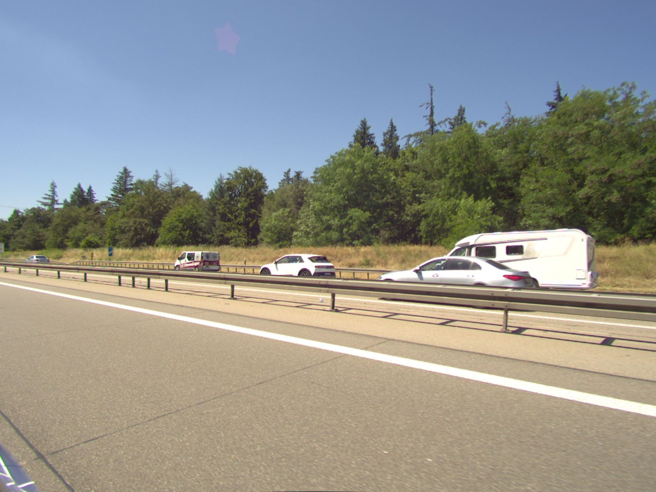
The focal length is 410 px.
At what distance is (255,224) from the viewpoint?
74609mm

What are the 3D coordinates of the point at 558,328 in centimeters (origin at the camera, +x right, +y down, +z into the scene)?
(424, 148, 765)

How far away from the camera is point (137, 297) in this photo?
13561 mm

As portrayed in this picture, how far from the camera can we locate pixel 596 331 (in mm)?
7546

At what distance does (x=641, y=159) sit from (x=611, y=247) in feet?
53.7

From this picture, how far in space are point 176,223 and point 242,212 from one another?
14187 mm

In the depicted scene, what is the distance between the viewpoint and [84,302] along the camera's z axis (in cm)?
1196

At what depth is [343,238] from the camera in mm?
43849

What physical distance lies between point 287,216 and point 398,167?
77.2ft

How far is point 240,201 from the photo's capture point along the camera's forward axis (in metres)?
74.5

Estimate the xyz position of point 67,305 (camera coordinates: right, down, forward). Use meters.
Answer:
(-7.43, 1.64, 11.50)

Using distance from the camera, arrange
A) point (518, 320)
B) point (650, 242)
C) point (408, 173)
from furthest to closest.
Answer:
point (408, 173)
point (650, 242)
point (518, 320)

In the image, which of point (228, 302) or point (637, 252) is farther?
point (637, 252)

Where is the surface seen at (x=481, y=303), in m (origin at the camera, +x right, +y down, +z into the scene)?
(2.71, 0.99, 7.30)

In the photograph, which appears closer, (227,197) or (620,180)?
(620,180)

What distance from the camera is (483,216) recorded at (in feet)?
105

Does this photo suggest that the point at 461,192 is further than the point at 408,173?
No

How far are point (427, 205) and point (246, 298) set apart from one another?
3114 cm

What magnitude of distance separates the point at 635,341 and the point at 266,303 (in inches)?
331

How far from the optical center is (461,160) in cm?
3904

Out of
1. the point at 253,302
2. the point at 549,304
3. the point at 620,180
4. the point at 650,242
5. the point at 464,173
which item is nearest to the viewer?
the point at 549,304

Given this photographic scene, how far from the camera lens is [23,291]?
52.3ft

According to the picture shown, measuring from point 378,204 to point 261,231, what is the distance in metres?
31.4
